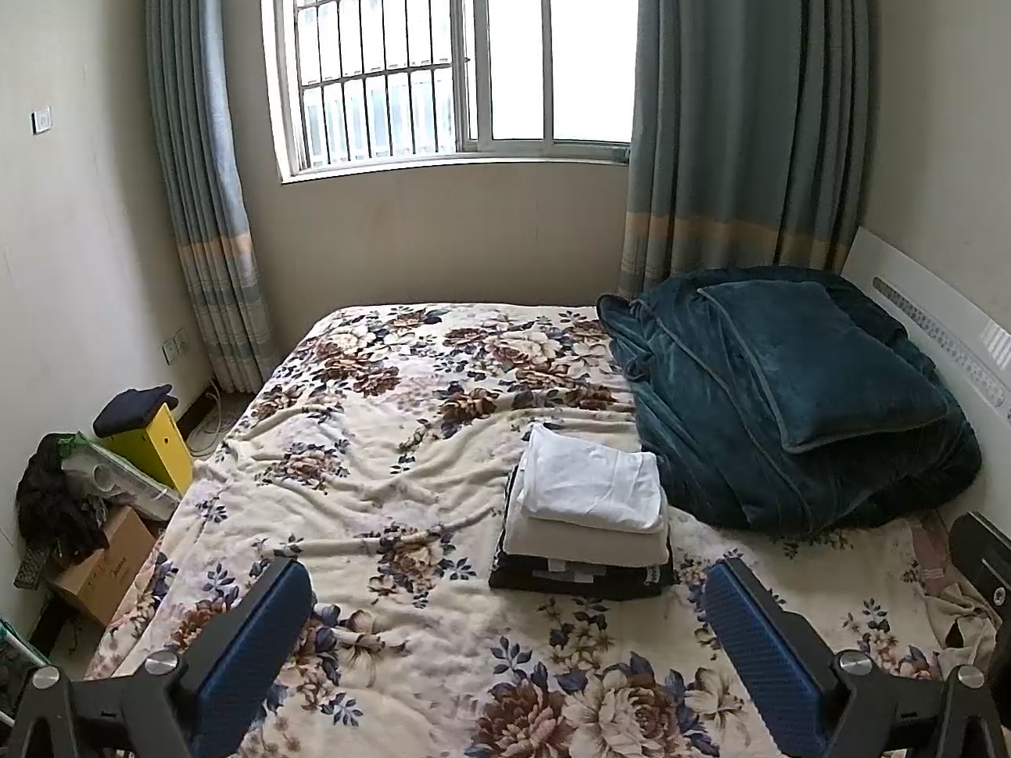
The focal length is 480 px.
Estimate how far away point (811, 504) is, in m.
0.62
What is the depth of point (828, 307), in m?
0.87
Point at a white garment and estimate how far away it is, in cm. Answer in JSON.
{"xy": [581, 483], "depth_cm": 65.2}
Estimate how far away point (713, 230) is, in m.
1.26
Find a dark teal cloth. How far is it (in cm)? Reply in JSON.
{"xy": [707, 405], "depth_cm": 82.1}
